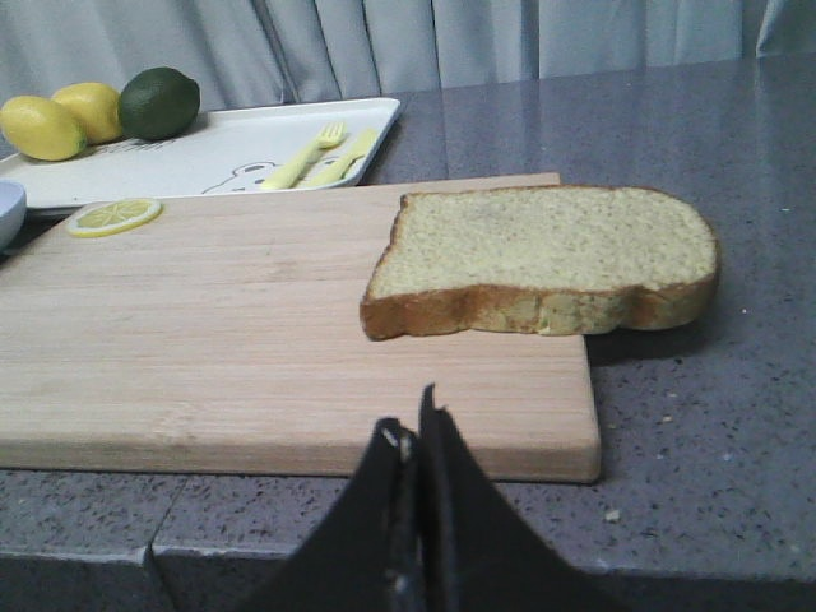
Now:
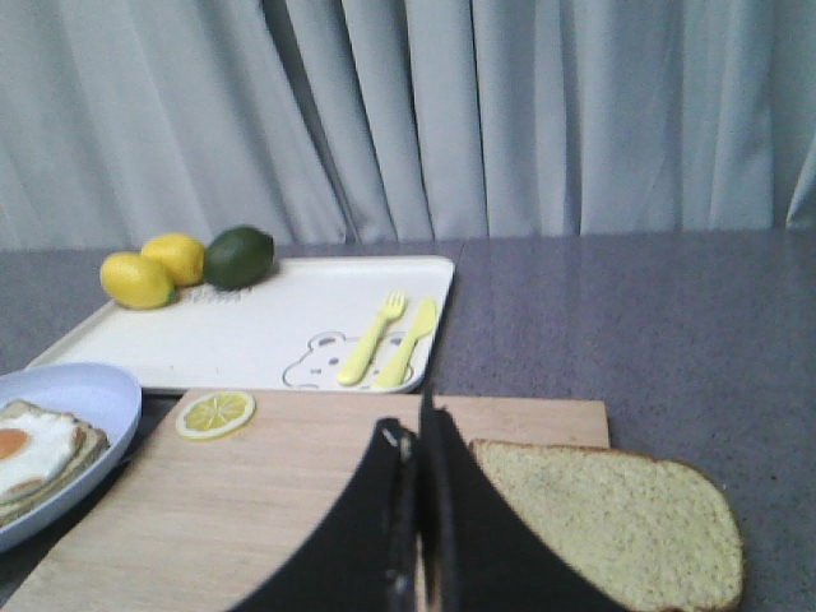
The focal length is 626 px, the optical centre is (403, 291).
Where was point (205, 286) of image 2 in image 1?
[125, 141]
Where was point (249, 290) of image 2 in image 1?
[171, 140]
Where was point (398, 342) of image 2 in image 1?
[332, 162]
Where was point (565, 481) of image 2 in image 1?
[509, 211]
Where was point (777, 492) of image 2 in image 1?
[753, 231]
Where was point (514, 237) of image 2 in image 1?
[467, 87]
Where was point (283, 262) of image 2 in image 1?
[211, 114]
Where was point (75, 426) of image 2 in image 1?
out of view
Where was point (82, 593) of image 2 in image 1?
out of view
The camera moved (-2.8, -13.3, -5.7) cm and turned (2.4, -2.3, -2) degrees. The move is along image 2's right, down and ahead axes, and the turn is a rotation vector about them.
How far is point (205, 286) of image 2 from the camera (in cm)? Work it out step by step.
In image 1: (125, 141)
Lens distortion: small
Corrected for the turn = (125, 141) rotated by (-2.4, 2.3, 2) degrees = (162, 162)
Disparity in y = 162 − 286 = -124 px
Pixels from centre = 162 − 291 = -129 px
Depth = (focal length × move down − pixels from centre × move ahead) / disparity = (626 × (-13.3) − (-129) × (-5.7)) / (-124) = (-8325.8 − 735.3) / (-124) = -9061.1 / (-124) = 73.1 cm
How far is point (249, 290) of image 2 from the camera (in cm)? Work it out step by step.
In image 1: (171, 140)
Lens distortion: small
Corrected for the turn = (171, 140) rotated by (-2.4, 2.3, 2) degrees = (206, 162)
Disparity in y = 162 − 290 = -128 px
Pixels from centre = 162 − 291 = -129 px
Depth = (focal length × move down − pixels from centre × move ahead) / disparity = (626 × (-13.3) − (-129) × (-5.7)) / (-128) = (-8325.8 − 735.3) / (-128) = -9061.1 / (-128) = 70.8 cm
